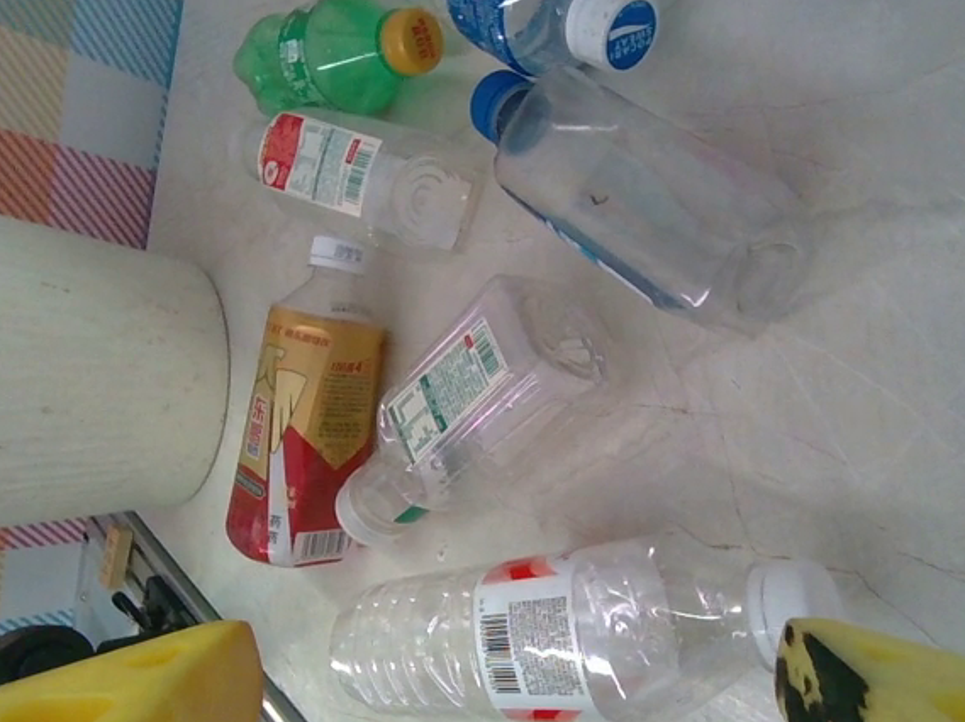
**Question:** What is the current distance between the fingertips and the barcode label @ x=501, y=668? Roughly is fine.
**Answer:** 160 millimetres

**Question:** Please report the distance between the fingertips and the green bottle @ x=341, y=53. Roughly is fine.
**Answer:** 352 millimetres

